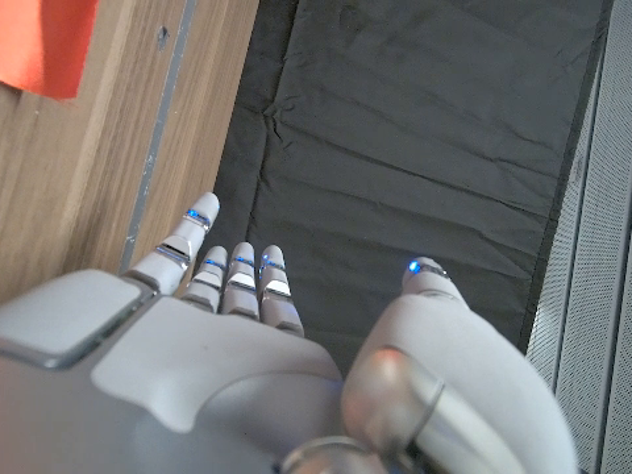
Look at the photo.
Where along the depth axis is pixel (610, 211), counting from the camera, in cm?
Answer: Approximately 133.0 cm
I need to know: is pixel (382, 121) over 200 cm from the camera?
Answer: No
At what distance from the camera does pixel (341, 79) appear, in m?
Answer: Approximately 0.675 m
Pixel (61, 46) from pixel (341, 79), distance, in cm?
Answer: Approximately 64.1 cm
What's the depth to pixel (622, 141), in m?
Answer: Approximately 1.342 m
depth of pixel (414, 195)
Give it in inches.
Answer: Approximately 28.2 in
